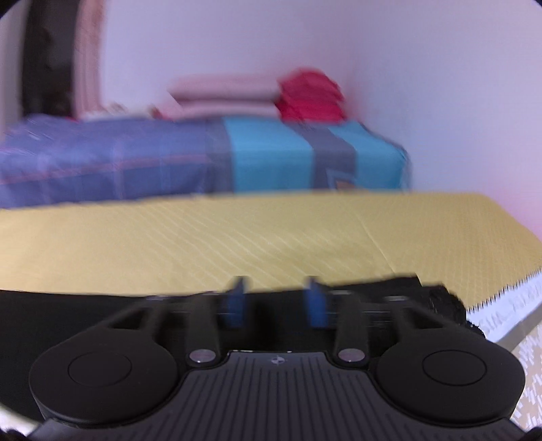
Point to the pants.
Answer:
(68,322)

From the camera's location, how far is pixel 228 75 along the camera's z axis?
115.6 cm

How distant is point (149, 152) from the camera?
67.8cm

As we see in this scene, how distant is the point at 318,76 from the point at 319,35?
0.298 m

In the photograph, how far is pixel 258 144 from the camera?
763 millimetres

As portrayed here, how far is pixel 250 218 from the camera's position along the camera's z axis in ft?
1.003

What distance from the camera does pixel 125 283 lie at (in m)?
0.200

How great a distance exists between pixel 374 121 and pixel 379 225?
0.950 metres

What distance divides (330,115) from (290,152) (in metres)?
0.548

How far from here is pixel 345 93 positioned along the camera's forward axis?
126.7 centimetres

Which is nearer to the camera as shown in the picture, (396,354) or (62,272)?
(396,354)

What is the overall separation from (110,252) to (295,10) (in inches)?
56.18

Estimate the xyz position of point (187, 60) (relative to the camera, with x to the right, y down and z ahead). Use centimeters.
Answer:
(-46.1, -82.6, 107.1)

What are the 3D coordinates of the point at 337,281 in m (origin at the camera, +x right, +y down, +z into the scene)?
(0.056, 0.056, 0.225)

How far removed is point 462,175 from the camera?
63.0 centimetres

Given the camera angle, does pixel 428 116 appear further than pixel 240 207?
Yes

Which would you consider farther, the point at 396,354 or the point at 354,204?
the point at 354,204

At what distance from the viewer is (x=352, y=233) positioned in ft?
0.960
